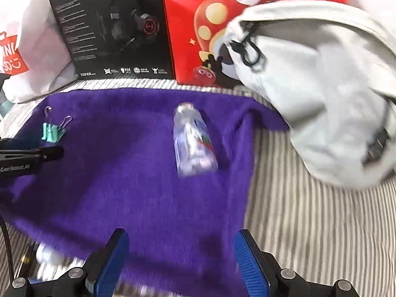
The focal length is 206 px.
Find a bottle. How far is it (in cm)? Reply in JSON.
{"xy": [195, 139], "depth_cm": 19.2}
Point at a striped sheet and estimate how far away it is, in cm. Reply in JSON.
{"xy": [328, 253], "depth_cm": 15.4}
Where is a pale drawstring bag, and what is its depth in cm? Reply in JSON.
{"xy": [328, 92], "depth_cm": 12.4}
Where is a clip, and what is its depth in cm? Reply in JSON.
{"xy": [52, 131], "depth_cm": 25.5}
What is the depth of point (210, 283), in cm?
15.1
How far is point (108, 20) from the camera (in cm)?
23.4
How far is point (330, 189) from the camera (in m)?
0.19
